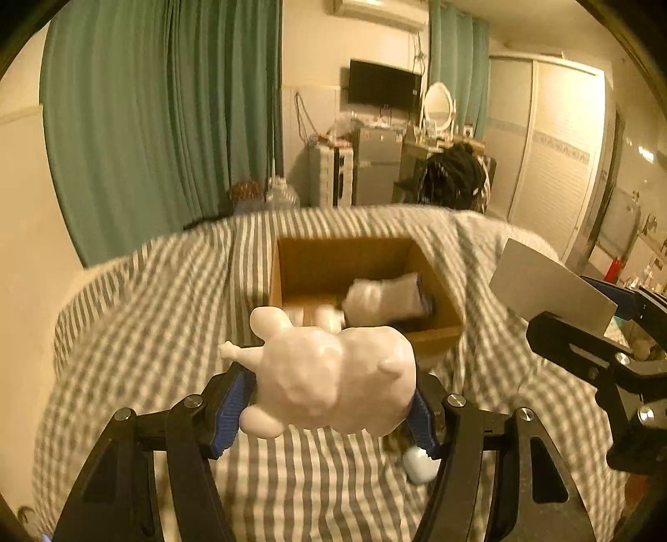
nearer the camera, the surface at <249, 500> or the surface at <222, 139>: The surface at <249, 500>.
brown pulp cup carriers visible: False.
estimated depth of the bed at <136, 332>: 23.7 cm.
cardboard box position in the image: <437, 332>
